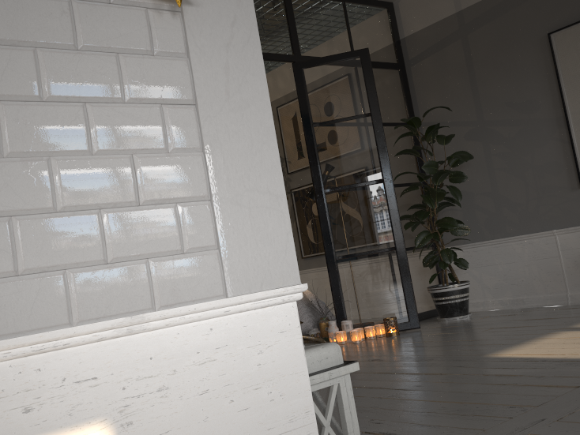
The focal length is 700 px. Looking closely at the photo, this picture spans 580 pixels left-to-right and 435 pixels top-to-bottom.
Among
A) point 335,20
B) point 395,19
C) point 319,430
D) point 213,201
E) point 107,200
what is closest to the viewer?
point 107,200

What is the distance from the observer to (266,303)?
5.76 ft

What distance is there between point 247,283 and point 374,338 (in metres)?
3.85

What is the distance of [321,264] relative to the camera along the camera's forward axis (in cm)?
783

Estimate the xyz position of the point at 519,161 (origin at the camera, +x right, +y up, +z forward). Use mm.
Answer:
(1900, 466, 5825)

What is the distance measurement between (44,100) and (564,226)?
4.92 metres

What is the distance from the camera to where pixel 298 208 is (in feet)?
26.3

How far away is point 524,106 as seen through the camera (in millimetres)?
5746

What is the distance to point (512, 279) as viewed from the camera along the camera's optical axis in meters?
5.98

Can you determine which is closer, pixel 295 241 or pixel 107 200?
pixel 107 200

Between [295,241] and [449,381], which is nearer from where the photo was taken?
[449,381]

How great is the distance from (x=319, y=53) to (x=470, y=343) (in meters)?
2.86

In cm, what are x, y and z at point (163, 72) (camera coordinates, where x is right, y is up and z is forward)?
(-30, 35, 166)

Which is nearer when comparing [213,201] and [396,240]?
[213,201]

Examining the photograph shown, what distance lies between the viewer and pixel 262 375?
1729 millimetres

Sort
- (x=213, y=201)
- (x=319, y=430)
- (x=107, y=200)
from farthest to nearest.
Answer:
(x=319, y=430) → (x=213, y=201) → (x=107, y=200)

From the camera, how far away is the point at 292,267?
5.94ft

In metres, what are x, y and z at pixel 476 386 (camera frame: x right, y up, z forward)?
(0.82, -0.74, 3.11)

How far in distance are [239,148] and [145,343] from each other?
539 millimetres

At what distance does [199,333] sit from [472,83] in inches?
198

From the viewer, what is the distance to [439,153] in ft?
21.1

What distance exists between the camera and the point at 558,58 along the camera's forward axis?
5458 millimetres

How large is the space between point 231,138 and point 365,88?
4122mm
